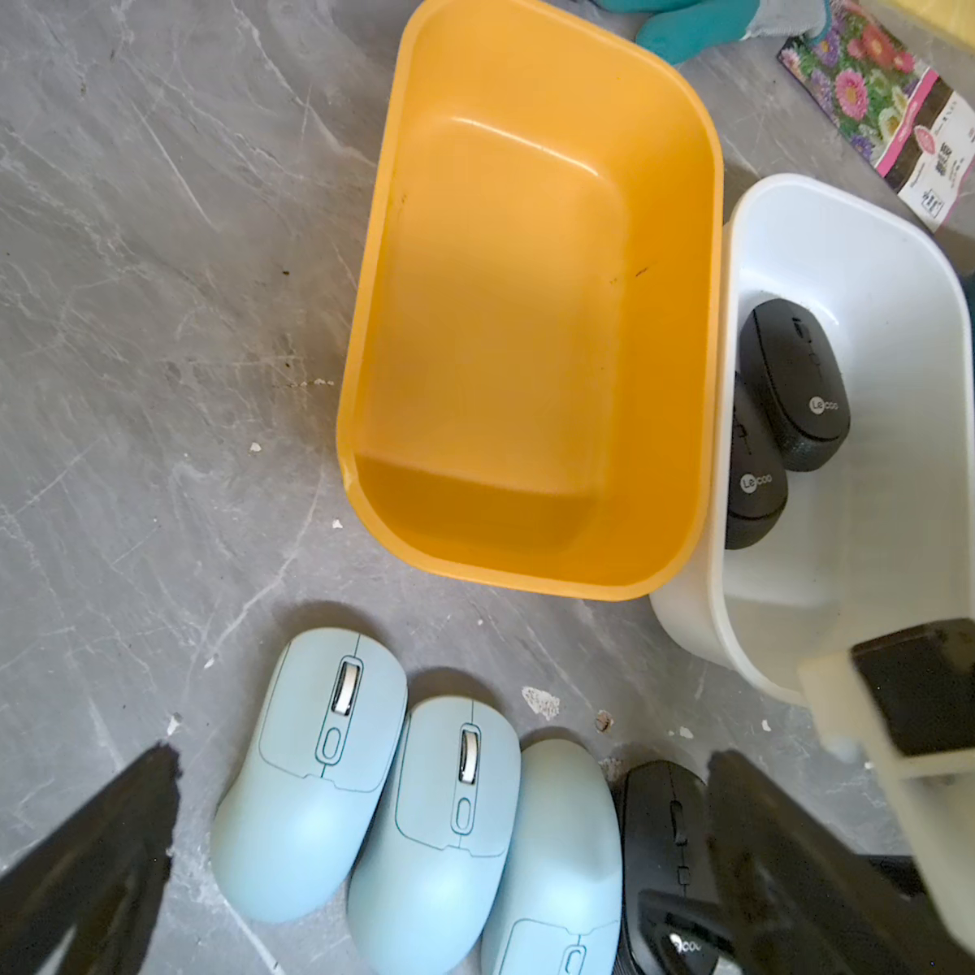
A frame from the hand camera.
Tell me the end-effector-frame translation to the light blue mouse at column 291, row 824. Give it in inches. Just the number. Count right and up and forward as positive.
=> [-2.1, -4.4, +2.5]
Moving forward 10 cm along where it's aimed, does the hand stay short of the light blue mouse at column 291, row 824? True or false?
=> false
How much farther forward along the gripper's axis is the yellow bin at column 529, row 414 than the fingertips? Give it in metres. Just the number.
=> 0.208
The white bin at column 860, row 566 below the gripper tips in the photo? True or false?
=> false
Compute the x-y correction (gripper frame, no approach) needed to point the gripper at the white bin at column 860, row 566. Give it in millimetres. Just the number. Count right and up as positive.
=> [+254, -105]
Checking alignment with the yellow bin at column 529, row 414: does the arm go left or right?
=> right
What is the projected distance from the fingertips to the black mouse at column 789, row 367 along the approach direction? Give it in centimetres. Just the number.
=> 23.2
